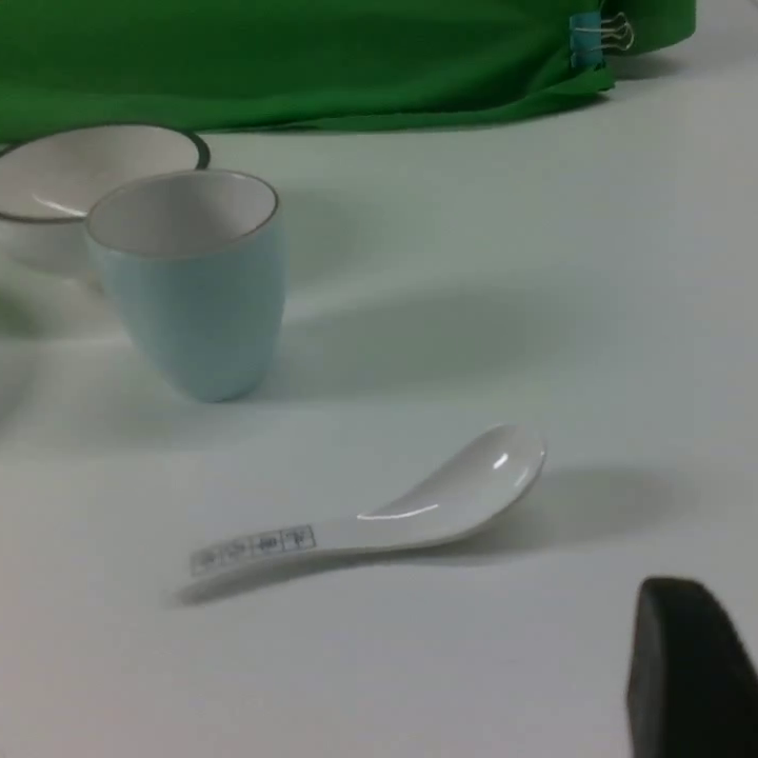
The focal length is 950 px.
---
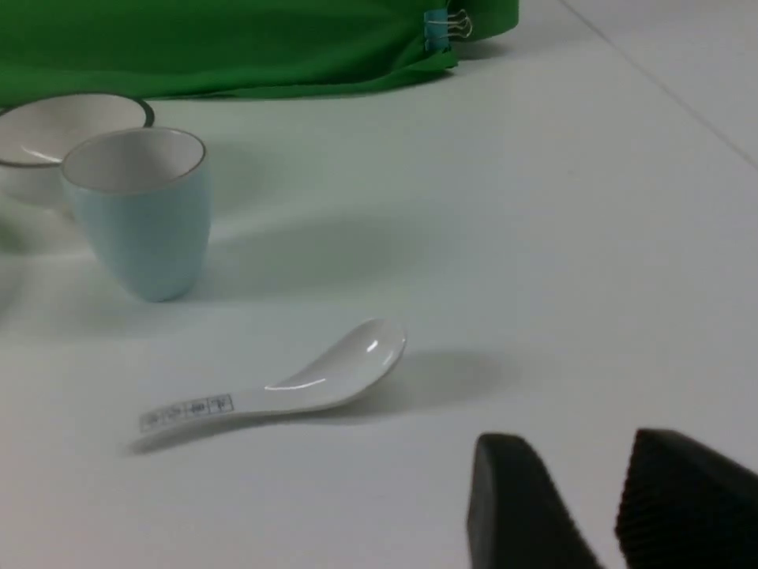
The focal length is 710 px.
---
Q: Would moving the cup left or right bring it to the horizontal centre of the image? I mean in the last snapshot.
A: right
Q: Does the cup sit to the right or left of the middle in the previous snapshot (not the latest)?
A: left
